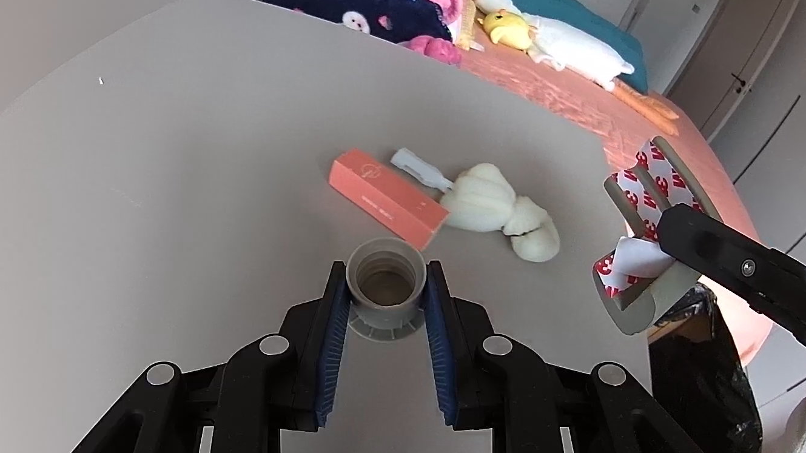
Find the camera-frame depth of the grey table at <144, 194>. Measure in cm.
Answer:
Approximately 16.7cm.
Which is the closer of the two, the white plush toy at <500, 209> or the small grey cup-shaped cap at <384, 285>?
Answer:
The small grey cup-shaped cap.
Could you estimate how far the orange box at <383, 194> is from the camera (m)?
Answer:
Approximately 0.189m.
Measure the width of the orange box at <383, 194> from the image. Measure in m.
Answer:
Approximately 0.027m.
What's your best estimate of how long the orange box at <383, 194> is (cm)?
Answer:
Approximately 6.5cm.
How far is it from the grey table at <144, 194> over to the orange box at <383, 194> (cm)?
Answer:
Approximately 12.8cm.
